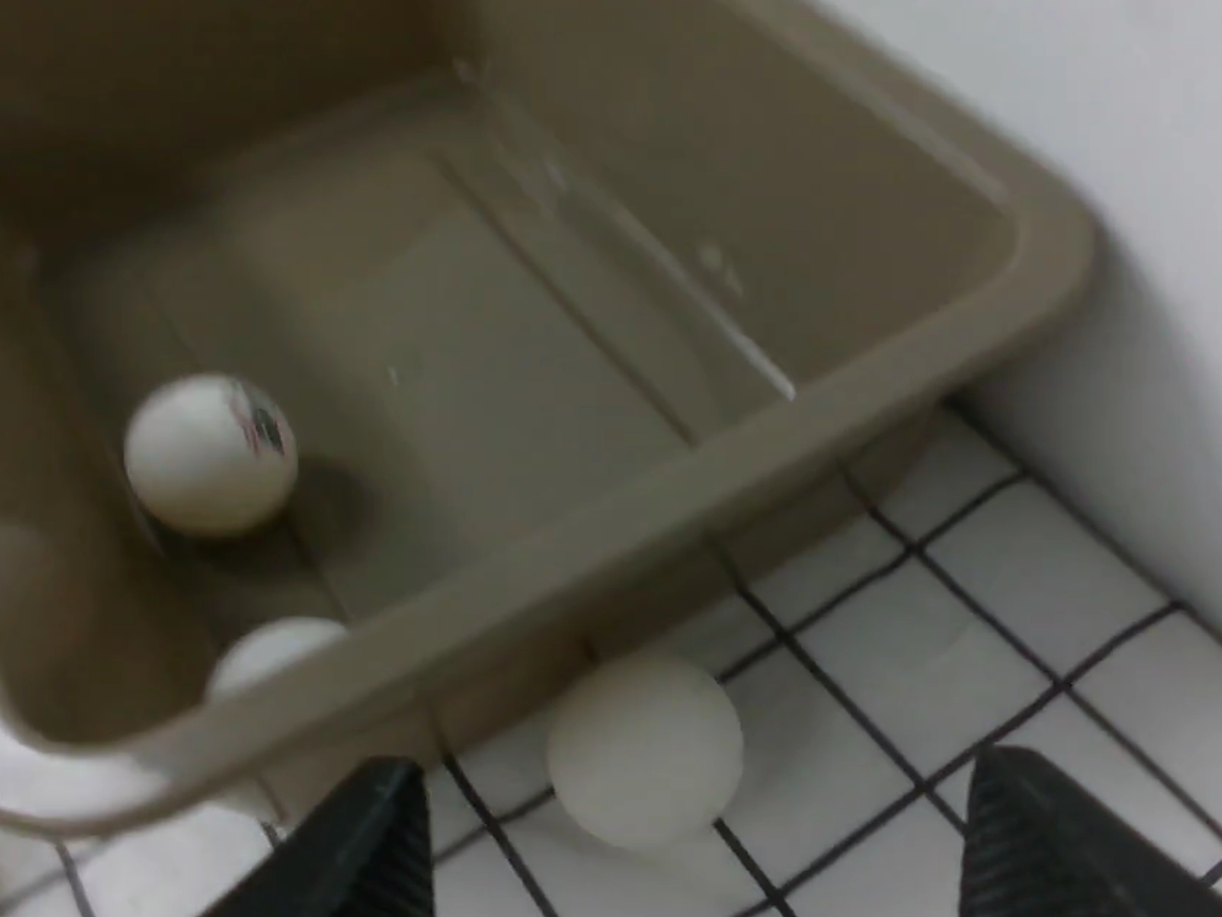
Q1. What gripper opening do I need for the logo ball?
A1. 4.1 centimetres

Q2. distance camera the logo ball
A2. 31.6 centimetres

